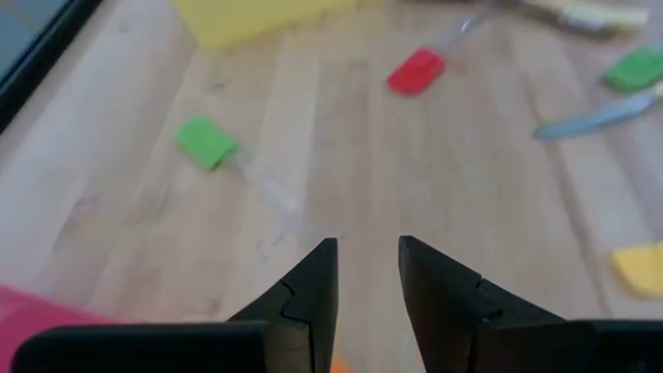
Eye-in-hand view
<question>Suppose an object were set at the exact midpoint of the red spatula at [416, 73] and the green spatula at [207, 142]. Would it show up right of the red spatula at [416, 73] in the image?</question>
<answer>no</answer>
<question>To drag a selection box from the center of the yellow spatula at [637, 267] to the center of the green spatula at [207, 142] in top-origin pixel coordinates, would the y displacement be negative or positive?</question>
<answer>negative</answer>
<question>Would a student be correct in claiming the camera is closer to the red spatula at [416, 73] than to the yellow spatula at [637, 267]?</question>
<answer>no</answer>
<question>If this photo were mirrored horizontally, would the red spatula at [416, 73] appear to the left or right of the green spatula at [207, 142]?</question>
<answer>left</answer>
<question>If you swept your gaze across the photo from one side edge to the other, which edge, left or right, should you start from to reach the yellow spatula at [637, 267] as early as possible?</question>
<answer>right</answer>
